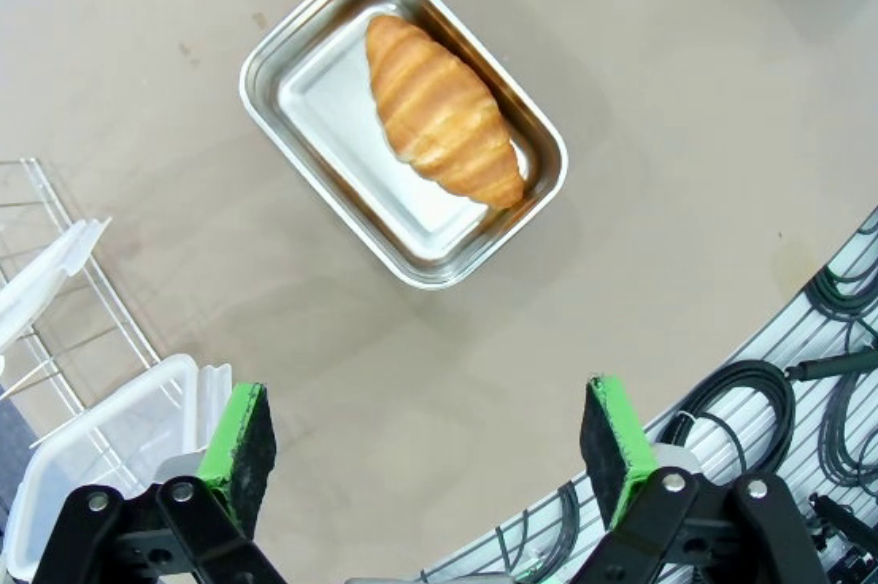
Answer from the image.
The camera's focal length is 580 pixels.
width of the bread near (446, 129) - 7 centimetres
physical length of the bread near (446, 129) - 13 centimetres
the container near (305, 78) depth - 38 centimetres
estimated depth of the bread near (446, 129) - 34 centimetres
